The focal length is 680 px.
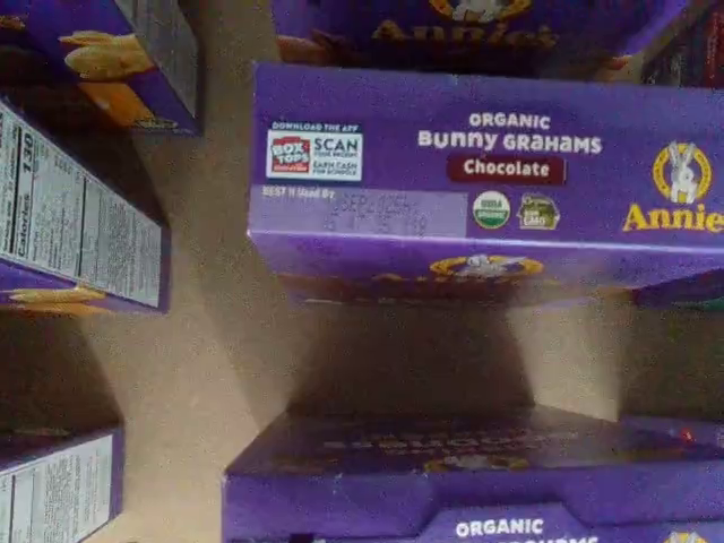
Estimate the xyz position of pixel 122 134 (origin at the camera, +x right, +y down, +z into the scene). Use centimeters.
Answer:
(-13.5, -8.1, 37.2)

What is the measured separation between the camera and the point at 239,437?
1.198ft

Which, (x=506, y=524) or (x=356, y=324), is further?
(x=356, y=324)

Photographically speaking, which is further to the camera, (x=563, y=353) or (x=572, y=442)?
(x=563, y=353)

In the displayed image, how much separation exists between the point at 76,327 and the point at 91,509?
10.0cm

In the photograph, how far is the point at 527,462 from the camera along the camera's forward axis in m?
0.18

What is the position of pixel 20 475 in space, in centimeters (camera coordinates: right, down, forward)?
(-12.3, 6.7, 24.1)

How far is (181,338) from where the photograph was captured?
0.37m

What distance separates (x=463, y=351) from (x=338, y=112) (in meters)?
0.22

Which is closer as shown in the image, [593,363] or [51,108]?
[51,108]

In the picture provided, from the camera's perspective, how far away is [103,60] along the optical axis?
27.6 cm

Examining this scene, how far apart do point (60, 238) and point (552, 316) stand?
10.10 inches

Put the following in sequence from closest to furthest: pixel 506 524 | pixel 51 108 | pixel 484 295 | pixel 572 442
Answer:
pixel 506 524 → pixel 572 442 → pixel 484 295 → pixel 51 108

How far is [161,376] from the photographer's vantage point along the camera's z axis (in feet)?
1.20

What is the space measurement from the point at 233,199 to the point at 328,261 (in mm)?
181

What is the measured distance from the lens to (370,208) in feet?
0.58

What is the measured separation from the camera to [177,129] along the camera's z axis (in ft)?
1.20

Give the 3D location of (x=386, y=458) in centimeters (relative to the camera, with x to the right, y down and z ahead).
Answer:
(0.4, 5.0, 19.7)

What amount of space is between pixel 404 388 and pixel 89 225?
0.19 m

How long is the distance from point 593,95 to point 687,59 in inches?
8.10

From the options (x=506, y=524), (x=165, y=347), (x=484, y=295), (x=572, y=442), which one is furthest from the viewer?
(x=165, y=347)

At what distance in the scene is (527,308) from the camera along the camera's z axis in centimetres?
34.2

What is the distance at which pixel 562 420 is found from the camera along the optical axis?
29.0 centimetres
